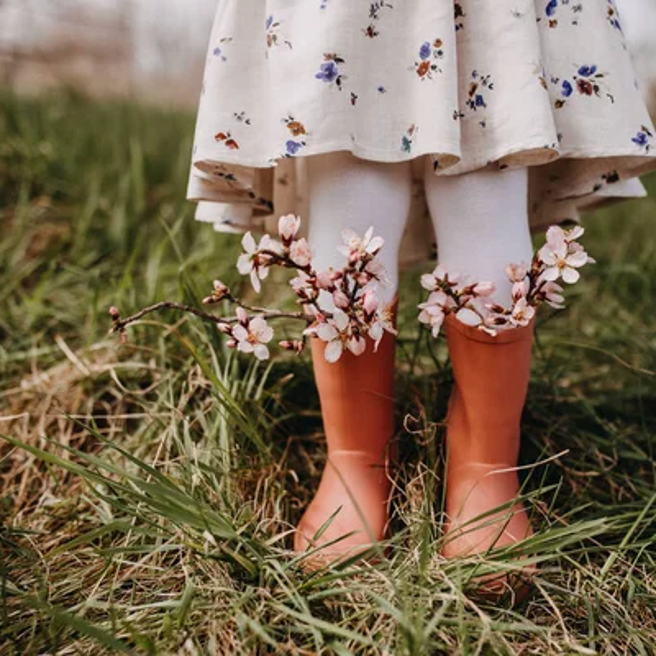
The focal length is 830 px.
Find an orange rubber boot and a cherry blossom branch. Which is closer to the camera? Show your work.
Orange rubber boot: at (486, 443), depth ~ 79.0 cm
Cherry blossom branch: at (315, 291), depth ~ 68.1 cm
Comparison: 68.1 < 79.0
Answer: cherry blossom branch
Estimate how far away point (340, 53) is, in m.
0.692
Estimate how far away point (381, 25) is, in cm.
71.3
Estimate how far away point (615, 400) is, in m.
0.979
